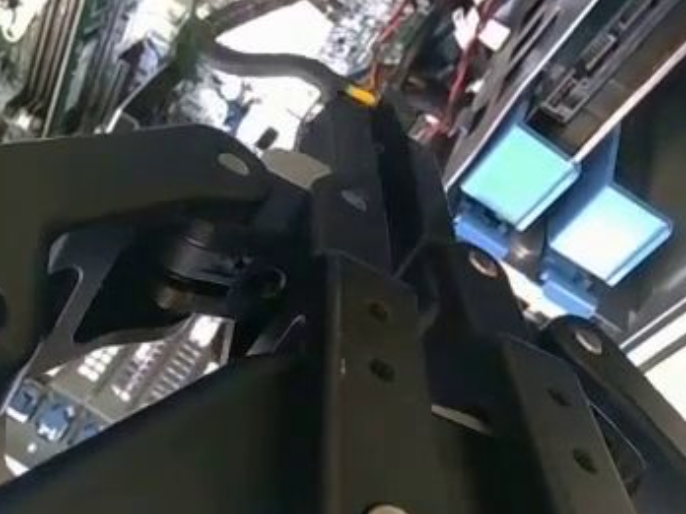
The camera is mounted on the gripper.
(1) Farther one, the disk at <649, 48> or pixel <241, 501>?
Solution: The disk at <649, 48>
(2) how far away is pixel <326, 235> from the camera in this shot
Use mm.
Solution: 111 millimetres
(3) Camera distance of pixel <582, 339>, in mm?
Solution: 125 millimetres
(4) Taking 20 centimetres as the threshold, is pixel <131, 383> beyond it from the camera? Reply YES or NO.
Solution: YES
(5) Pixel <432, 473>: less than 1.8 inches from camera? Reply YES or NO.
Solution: NO
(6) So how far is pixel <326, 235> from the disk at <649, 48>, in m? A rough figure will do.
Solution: 0.11 metres
